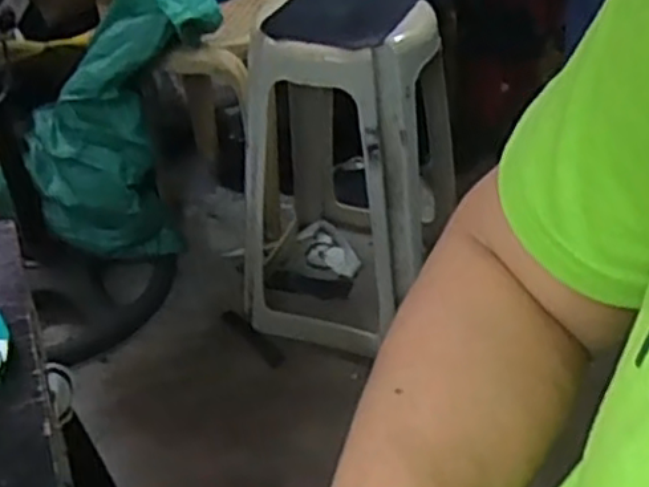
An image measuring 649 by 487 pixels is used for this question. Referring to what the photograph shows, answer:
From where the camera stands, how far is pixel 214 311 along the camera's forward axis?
4.992 ft

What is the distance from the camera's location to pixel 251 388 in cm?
138.0

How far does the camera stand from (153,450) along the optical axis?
4.176 ft

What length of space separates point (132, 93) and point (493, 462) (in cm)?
126.9

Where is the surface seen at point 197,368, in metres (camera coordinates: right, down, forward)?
(-0.220, 0.215, 1.425)

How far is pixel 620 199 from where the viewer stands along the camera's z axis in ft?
0.907

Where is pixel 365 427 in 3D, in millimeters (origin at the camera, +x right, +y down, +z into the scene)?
(16, 70, 314)

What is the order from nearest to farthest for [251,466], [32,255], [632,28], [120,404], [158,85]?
[632,28]
[251,466]
[120,404]
[32,255]
[158,85]

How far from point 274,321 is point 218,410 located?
7.52 inches

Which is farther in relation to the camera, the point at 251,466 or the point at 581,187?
the point at 251,466

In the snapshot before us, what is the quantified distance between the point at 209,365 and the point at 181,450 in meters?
0.190

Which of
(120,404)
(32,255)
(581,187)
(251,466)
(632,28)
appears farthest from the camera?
(32,255)

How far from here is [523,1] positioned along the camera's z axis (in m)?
1.697

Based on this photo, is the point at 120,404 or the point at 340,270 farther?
the point at 340,270

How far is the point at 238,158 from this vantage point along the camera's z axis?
191.8 cm

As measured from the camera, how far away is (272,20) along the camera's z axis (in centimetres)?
122.4

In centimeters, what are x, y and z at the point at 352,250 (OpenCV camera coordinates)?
(5.6, 1.3, 164.7)

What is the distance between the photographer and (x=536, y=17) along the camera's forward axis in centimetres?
170.0

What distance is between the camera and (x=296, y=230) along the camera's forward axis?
5.590 ft

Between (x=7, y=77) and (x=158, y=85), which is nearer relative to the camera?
(x=7, y=77)

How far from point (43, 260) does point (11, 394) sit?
1.213 m

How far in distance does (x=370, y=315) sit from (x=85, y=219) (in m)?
0.555

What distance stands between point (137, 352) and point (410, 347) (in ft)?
3.945
